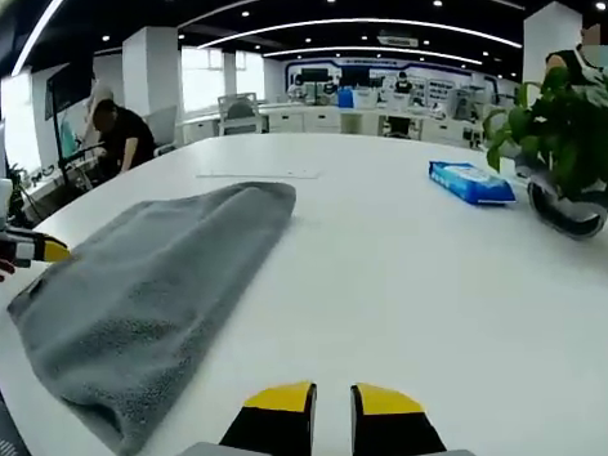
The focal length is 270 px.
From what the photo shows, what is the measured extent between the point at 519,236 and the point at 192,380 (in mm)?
422

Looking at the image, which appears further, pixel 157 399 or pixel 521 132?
pixel 521 132

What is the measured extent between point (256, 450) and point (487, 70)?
743.4 cm

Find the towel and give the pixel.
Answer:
(151,289)

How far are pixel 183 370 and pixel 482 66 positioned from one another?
7401 millimetres

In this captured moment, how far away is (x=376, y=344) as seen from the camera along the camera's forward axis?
176mm

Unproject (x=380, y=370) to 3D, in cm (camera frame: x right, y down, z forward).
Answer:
(4.9, 9.3, 15.5)

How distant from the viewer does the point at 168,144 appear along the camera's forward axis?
6.653 ft

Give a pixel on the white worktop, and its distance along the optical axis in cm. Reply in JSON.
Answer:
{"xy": [446, 300], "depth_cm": 20.7}

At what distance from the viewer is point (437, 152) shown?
30.68 inches

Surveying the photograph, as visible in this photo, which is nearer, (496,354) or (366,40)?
(496,354)

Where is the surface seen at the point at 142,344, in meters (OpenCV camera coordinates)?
(-0.131, 0.087, 0.174)

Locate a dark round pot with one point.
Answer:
(567, 213)

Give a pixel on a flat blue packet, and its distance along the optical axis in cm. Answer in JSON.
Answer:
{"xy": [472, 182], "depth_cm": 39.4}

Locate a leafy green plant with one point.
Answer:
(575, 133)

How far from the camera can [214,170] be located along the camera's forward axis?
0.632 meters

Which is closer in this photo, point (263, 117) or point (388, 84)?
point (263, 117)

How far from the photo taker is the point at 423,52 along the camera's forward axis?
16.457 ft

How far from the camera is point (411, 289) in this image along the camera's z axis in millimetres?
226

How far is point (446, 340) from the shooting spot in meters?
0.170

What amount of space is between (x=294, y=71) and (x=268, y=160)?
273.77 inches

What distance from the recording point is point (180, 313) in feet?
0.666
